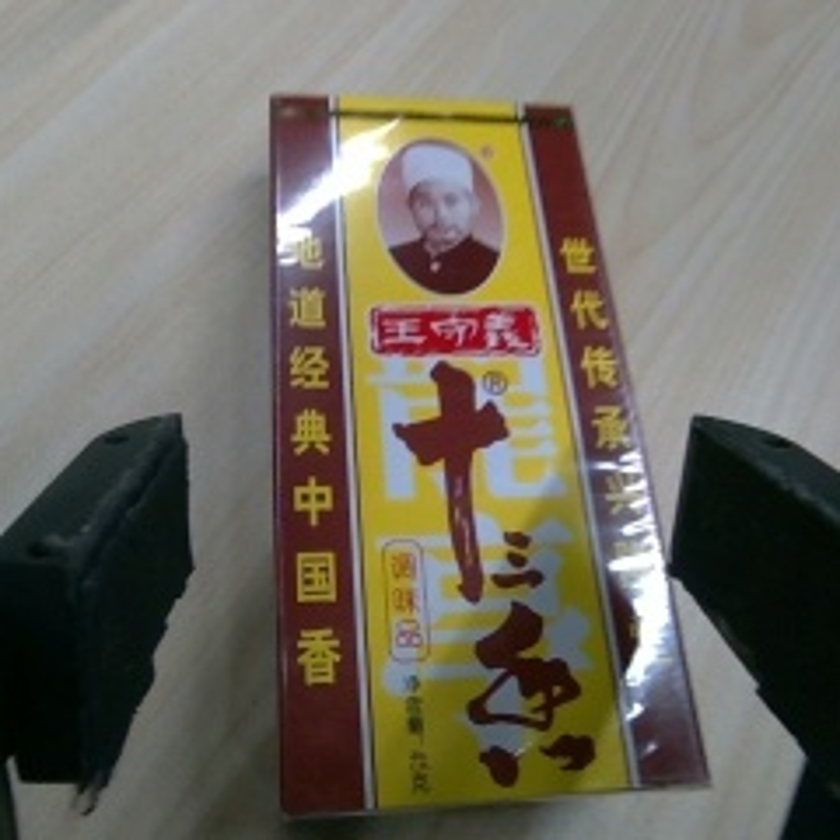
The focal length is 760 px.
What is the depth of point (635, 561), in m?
0.099
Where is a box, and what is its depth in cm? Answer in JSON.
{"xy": [484, 670], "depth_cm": 10.8}
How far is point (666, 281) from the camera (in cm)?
16.8
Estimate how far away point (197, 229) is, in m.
0.157
